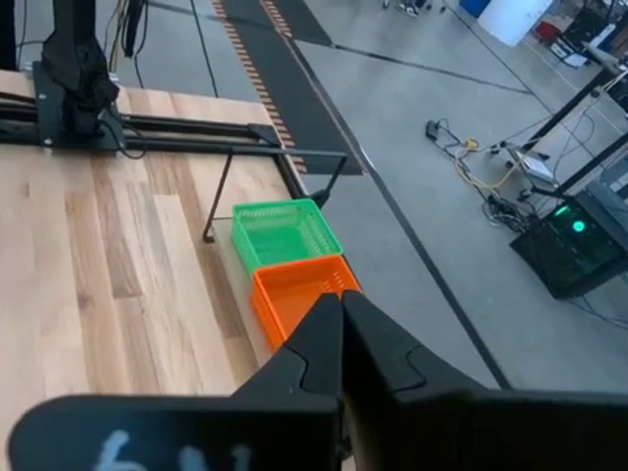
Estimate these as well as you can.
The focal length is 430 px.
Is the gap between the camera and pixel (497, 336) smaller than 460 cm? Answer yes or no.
Yes.
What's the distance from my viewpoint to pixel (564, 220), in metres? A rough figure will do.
2.83 m.
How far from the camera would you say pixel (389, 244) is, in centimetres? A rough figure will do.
241 cm.
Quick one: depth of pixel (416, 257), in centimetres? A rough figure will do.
245 cm.
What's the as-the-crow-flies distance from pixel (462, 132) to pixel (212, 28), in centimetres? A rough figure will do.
231 cm.
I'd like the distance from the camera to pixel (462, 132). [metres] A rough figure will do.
3.85 m.
